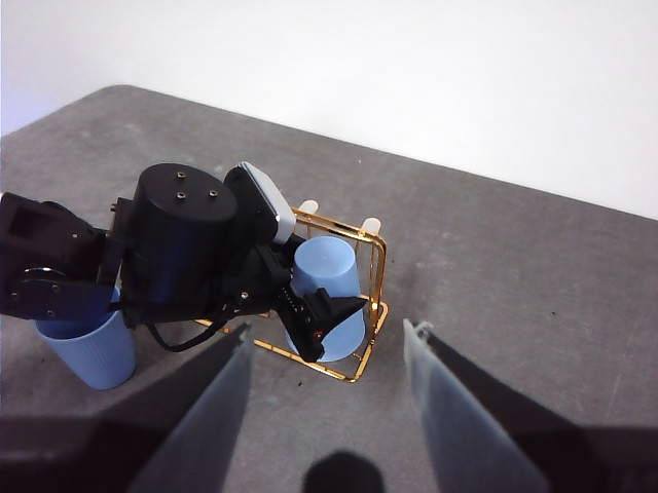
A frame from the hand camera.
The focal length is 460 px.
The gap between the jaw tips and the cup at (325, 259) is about 0.220 metres.
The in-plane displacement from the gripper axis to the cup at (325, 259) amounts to 0.009 metres left and 0.062 metres down.
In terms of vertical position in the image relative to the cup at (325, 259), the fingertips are further down.
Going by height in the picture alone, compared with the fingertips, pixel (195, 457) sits lower.
